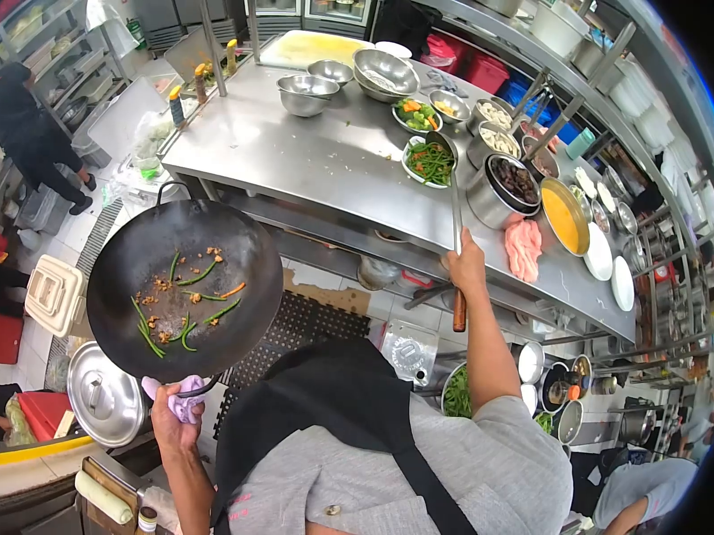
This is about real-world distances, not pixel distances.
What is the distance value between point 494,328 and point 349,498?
1.208 feet

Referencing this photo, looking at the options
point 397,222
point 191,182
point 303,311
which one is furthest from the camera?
point 303,311

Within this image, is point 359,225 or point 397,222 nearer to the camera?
point 397,222

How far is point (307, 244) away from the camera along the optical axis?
1.23 meters

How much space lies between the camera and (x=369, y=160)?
685mm

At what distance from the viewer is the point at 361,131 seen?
2.352ft

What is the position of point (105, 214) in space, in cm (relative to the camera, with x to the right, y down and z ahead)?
(-166.6, -38.4, 123.8)

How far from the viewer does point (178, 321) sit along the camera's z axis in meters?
0.49

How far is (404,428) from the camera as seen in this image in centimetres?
22.8

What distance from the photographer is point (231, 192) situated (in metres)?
0.90

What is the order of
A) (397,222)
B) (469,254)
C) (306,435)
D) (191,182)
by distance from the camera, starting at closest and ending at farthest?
1. (306,435)
2. (469,254)
3. (397,222)
4. (191,182)

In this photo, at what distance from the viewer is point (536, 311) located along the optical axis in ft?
3.38

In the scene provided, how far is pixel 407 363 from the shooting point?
101.5 cm

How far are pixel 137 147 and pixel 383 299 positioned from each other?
1356mm

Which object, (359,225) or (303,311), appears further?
(303,311)

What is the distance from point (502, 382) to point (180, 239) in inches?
29.81

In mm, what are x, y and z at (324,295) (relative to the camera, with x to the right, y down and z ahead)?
(-160, 140, 1368)

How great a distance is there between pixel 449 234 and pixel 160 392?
0.69 m

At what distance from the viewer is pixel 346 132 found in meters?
0.70

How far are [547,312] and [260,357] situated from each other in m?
1.37

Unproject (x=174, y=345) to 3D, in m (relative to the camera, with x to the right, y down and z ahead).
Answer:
(-0.366, 0.161, 0.451)

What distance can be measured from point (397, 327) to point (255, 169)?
763 mm

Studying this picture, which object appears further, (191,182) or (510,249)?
(191,182)
